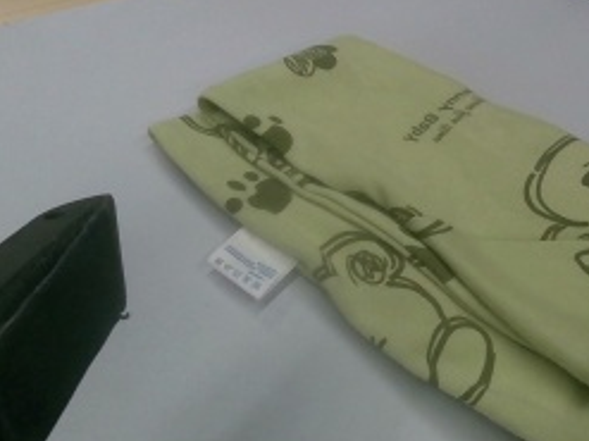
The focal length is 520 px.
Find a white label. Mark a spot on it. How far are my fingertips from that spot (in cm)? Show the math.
Where the fingertips would meet: at (354, 215), depth ≈ 11.4 cm
White label: at (249, 261), depth ≈ 18.9 cm
Ahead = object depth - fingertip depth = 18.9 - 11.4 = 7.5 cm
Right of the fingertips ≈ -3.2 cm
Down from the fingertips ≈ 2.2 cm
Total distance = √(ahead² + right² + down²) = √(7.5² + (-3.2)² + 2.2²) = 8.4 cm
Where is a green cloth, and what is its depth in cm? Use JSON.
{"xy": [437, 203], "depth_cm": 19.9}
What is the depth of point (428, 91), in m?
0.249
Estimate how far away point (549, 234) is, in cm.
18.8
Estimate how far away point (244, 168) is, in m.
0.220
